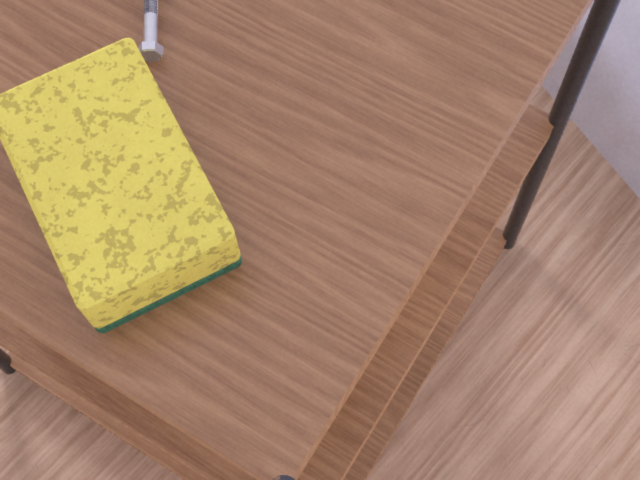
| the spot at (142, 214) camera range | 372 millimeters. |
| distance from camera to the sponge seen at (115, 186) | 376 millimeters. |
| foreground pick, the spot at (409, 394) vs the spot at (343, 392) | The spot at (343, 392). |
| camera-to-spot at (101, 403) distance | 585 millimeters. |
| the spot at (270, 144)/the spot at (19, 371) closer to camera | The spot at (270, 144). |
| camera range to the spot at (523, 19) | 437 millimeters. |
| estimated 3D distance, the spot at (343, 392) to the sponge seen at (115, 186) | 113 millimeters. |
